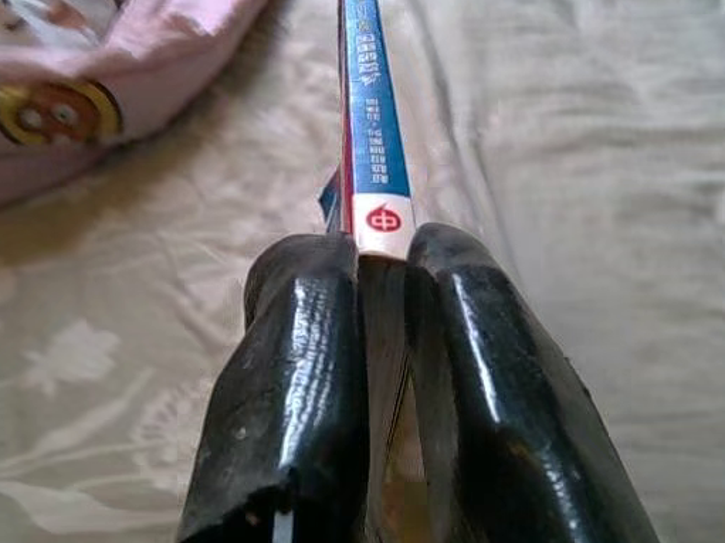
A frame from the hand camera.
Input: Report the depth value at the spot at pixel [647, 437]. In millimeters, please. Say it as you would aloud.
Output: Two hundred eighty-one millimetres.
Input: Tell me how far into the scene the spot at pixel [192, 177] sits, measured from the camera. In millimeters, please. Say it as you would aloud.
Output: Three hundred ninety-seven millimetres.
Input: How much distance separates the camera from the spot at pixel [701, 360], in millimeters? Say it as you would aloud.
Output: Three hundred three millimetres.
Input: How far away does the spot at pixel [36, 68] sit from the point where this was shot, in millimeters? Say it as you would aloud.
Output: Three hundred forty-five millimetres.
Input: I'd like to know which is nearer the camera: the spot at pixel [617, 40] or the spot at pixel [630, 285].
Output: The spot at pixel [630, 285].
